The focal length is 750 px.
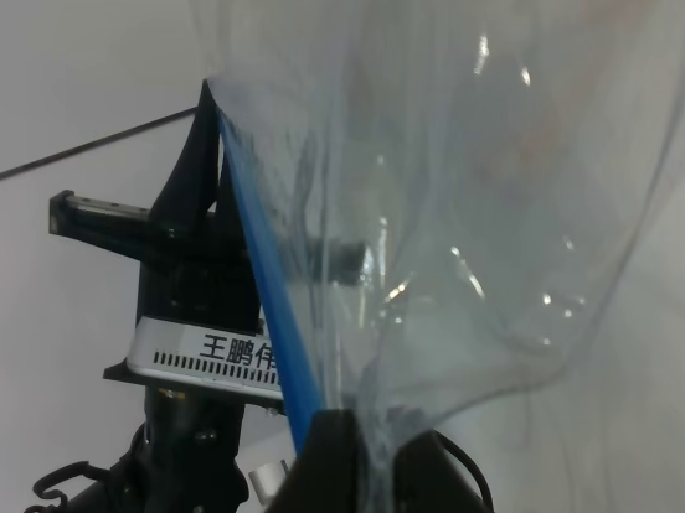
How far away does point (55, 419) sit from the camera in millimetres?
666

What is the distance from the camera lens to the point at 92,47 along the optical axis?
533 mm

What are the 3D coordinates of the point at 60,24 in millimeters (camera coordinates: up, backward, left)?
(157, -520, 191)

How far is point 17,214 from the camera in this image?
1.918ft

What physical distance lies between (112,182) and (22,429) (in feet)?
0.78

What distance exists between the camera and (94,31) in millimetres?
527

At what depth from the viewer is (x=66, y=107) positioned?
552mm

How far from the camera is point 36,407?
655 mm

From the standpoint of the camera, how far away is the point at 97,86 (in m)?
0.55

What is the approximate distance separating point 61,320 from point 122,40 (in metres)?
0.24

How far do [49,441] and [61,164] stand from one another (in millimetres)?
257

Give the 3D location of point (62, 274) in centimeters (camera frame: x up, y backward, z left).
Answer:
(-1.5, -61.4, 22.5)

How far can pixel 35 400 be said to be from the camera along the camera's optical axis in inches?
25.67

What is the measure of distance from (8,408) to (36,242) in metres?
0.15

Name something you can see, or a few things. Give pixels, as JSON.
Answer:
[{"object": "clear film", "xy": [479, 221]}, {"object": "strip", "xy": [262, 294]}]
